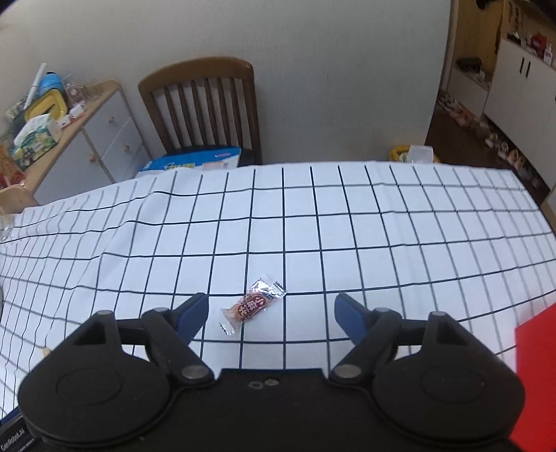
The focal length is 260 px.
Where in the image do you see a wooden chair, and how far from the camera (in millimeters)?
(205, 107), 850 millimeters

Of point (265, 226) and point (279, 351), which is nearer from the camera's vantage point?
point (279, 351)

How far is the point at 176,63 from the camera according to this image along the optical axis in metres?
0.708

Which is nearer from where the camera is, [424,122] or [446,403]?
[446,403]

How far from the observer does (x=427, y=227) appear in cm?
26.3

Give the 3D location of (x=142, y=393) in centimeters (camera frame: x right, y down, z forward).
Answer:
(-2.9, 3.5, 4.5)

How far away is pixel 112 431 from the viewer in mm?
31

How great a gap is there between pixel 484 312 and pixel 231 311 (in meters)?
0.261

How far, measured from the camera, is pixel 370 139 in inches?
39.84

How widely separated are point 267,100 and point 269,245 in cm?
78.4

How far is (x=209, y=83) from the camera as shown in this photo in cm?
76.5

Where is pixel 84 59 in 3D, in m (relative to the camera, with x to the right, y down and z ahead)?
(-0.709, -0.664, 0.599)

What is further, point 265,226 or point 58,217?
point 58,217

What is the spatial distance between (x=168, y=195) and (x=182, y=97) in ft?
2.263

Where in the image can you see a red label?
[252,306]

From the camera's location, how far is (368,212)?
0.284 metres

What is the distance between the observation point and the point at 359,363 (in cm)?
6.1

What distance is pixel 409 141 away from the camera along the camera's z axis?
1015mm

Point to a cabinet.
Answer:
[87, 139]

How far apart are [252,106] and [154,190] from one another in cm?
56.3
